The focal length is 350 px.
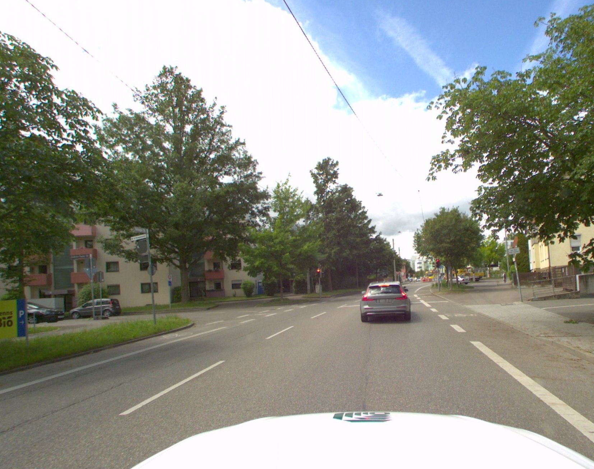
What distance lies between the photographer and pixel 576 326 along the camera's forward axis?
876 centimetres

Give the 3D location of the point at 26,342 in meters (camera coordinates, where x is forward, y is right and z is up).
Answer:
(11.31, -7.69, -3.19)

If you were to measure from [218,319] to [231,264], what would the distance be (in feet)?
104

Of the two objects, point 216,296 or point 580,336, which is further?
point 216,296

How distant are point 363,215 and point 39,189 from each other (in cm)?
4882

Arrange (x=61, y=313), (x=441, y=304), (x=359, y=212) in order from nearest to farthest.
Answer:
1. (x=441, y=304)
2. (x=61, y=313)
3. (x=359, y=212)

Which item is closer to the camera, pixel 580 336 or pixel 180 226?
pixel 580 336

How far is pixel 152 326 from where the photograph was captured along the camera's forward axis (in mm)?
14336

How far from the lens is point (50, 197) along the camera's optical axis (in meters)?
10.9

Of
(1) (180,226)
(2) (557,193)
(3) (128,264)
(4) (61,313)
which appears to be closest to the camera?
(2) (557,193)

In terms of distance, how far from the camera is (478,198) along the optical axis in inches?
405

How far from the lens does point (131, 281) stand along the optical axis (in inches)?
1765

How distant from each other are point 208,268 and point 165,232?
14.2 meters

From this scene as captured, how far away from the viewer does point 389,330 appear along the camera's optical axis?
9.94 m

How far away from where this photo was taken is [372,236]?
184 ft

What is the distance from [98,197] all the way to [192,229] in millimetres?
26641

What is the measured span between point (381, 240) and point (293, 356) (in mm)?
51495

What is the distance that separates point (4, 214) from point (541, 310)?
1890 cm

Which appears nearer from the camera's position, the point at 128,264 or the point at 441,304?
the point at 441,304

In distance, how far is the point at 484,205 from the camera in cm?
992

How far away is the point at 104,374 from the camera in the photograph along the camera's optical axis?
731cm

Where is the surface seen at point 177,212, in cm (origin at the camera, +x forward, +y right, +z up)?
(3217, -972, 162)

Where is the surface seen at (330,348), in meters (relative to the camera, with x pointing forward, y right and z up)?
(7.80, 0.79, -2.59)
